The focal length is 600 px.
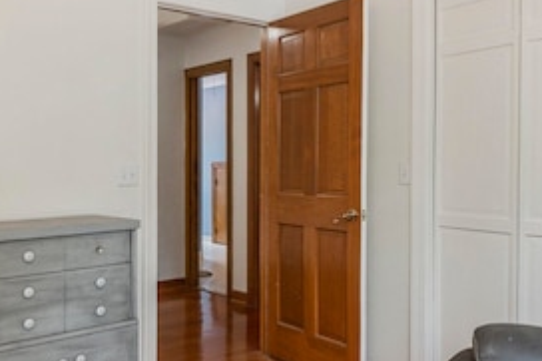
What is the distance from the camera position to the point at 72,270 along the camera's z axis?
255 cm

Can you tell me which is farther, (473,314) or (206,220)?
(206,220)

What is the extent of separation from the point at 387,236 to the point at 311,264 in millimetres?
464

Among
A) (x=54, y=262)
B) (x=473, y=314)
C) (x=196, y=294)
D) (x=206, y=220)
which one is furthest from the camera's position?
(x=206, y=220)

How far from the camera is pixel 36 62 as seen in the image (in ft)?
9.31

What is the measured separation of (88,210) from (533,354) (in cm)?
213

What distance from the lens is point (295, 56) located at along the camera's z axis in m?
3.54

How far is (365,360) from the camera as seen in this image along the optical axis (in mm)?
3298

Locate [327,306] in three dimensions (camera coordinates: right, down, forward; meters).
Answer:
(0.31, 0.70, 3.33)

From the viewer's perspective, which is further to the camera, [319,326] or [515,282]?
[319,326]

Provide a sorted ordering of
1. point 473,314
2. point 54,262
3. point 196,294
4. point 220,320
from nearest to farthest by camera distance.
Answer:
1. point 54,262
2. point 473,314
3. point 220,320
4. point 196,294

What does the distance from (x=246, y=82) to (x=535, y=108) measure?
2.87 m

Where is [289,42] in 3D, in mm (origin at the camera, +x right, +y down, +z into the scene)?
(110, -824, 3584)

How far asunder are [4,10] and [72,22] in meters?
0.33

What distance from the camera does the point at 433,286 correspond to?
3.10 metres

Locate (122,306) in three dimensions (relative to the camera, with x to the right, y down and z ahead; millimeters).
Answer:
(-681, 574, 2706)

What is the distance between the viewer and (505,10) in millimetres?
2818

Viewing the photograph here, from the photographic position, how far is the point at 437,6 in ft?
10.1

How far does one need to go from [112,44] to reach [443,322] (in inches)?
87.6

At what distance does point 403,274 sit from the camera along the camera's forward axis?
10.6ft

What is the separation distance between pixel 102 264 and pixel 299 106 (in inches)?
59.6

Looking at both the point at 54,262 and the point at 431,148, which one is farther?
the point at 431,148

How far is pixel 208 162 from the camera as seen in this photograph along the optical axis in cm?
700
